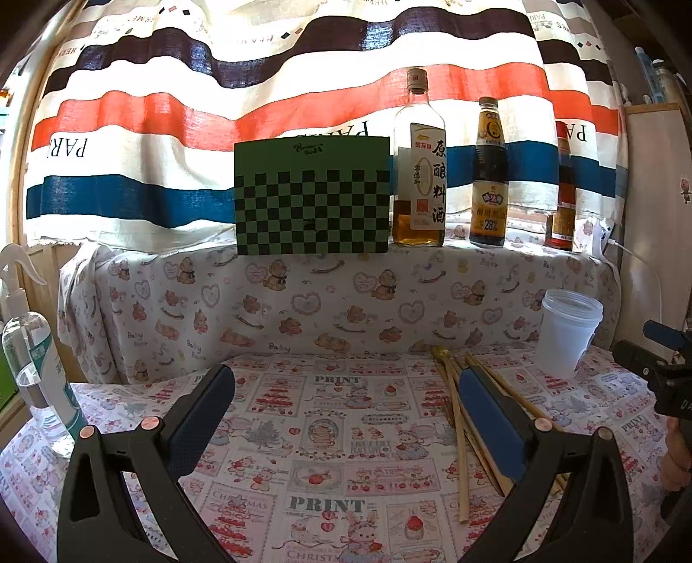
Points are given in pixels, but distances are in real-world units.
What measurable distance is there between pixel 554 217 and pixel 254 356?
21.81 inches

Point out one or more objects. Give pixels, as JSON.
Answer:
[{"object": "spray bottle", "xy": [30, 360]}]

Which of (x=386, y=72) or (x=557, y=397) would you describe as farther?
(x=386, y=72)

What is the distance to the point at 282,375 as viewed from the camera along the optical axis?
1.006 ft

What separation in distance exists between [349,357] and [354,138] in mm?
270

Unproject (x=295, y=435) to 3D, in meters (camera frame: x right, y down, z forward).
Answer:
(-0.044, 0.131, 0.212)

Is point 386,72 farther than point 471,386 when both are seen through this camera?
Yes

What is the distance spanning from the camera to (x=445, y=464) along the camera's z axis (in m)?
0.173

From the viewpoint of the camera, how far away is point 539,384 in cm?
25.5

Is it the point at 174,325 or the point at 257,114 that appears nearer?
the point at 257,114

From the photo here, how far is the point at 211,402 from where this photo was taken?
8.2 cm

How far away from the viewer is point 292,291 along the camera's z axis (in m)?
0.315

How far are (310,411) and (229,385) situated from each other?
0.170 meters

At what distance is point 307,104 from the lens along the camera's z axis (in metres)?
0.315

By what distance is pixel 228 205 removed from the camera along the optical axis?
338 millimetres

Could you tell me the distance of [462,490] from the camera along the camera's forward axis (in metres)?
0.143

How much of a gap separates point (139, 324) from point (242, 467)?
0.304 m

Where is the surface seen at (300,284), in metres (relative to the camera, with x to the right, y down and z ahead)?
(-0.052, -0.006, 0.313)
